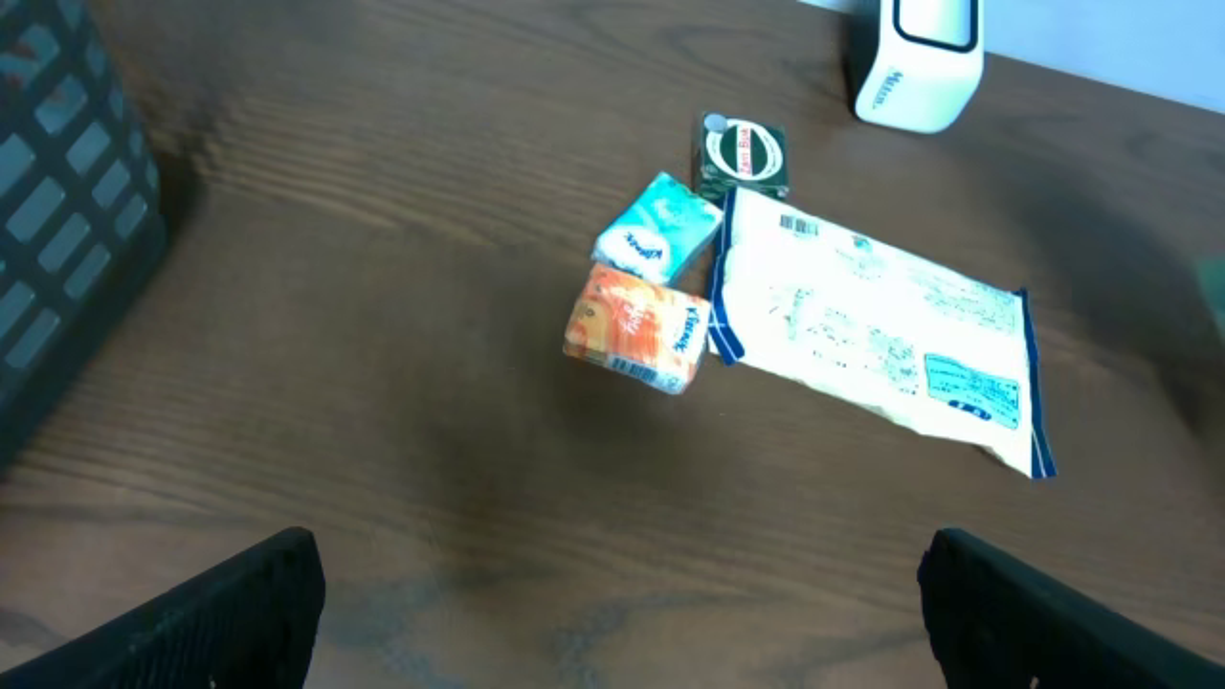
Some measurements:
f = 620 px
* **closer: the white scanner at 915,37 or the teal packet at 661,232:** teal packet
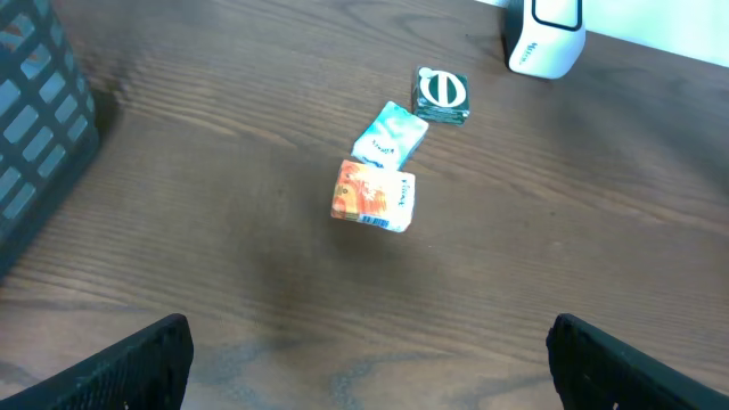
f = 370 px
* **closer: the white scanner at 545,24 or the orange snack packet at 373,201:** orange snack packet
